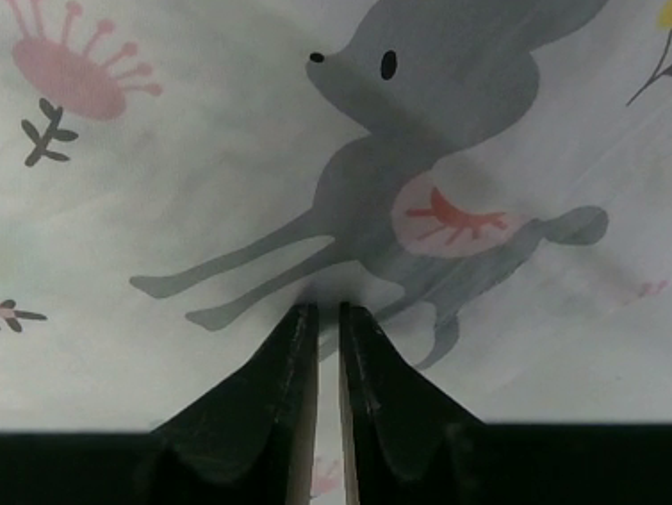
How far does point column 410, row 140 lie from the point of view of this shot, in mm? Tell me briefly. Depth: 115 millimeters.
Straight-line distance, point column 410, row 140 to point column 444, row 2, in mm? Tell me briefly. Approximately 24 millimeters.
What's the depth to point column 587, row 145, in mm? Tell me briefly. Close to 120 millimeters.
In the actual world, point column 122, row 16 is how far from point column 535, row 6, in mm? Tell me briefly. Somewhere around 58 millimeters.
